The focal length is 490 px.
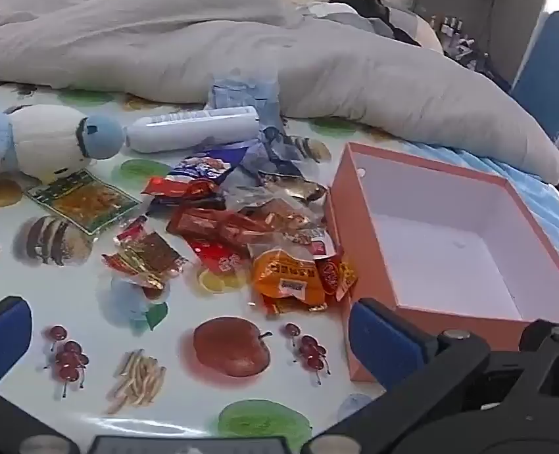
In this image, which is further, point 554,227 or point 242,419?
point 554,227

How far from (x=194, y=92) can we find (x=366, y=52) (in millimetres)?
425

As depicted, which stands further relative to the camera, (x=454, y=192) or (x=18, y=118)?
(x=454, y=192)

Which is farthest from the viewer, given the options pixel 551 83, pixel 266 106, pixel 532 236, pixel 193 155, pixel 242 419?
pixel 551 83

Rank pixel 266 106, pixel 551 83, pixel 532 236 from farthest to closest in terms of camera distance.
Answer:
pixel 551 83 > pixel 266 106 > pixel 532 236

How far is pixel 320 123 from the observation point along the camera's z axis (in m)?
1.030

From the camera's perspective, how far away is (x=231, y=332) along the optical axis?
54.3 centimetres

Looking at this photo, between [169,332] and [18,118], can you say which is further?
[18,118]

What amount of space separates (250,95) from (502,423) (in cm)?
86.5

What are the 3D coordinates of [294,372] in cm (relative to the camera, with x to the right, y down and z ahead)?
(2.0, 15.8, 52.3)

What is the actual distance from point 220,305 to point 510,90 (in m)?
1.974

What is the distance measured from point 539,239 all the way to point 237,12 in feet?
2.636

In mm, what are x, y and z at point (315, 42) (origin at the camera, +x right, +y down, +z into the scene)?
(90, -411, 1055)

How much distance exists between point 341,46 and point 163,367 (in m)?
0.835

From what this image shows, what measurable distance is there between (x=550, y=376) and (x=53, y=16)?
101.6 cm

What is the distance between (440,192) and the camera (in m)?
0.793

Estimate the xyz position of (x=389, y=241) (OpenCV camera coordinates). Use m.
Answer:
(0.173, 0.024, 0.762)

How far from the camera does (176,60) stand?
2.926 ft

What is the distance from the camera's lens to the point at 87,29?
0.838 metres

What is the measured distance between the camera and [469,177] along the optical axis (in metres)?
0.781

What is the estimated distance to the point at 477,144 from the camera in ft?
3.520

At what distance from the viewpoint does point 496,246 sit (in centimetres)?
78.9

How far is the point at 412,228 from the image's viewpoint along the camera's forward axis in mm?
803
